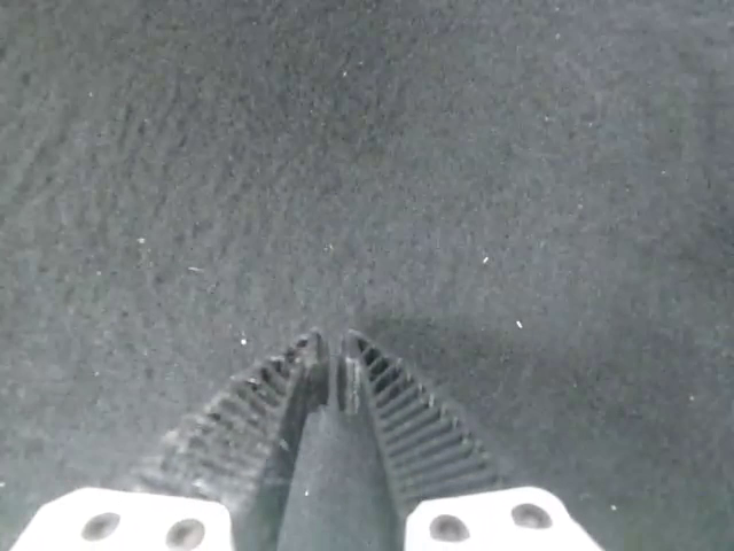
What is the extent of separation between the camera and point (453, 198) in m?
0.14

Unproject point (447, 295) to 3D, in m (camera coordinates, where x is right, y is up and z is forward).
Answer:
(0.019, -0.005, 0.141)

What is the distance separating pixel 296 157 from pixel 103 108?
0.06m

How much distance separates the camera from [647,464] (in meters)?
0.14

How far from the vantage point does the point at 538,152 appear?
143 millimetres

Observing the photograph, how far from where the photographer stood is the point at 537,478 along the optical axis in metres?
0.14

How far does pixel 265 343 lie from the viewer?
141 mm

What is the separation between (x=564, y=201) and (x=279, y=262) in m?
0.08

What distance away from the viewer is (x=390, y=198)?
143mm

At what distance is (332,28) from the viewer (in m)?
0.15

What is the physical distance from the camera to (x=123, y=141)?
0.15 meters

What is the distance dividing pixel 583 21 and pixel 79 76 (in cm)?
14.3

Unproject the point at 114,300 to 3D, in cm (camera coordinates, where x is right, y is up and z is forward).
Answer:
(-7.2, -0.7, 14.3)

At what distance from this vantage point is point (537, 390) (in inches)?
5.46

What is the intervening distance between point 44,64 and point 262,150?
0.223 feet

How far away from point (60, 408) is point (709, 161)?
189mm

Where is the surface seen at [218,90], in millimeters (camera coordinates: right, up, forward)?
(-44, 52, 146)

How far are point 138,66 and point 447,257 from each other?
0.10 meters
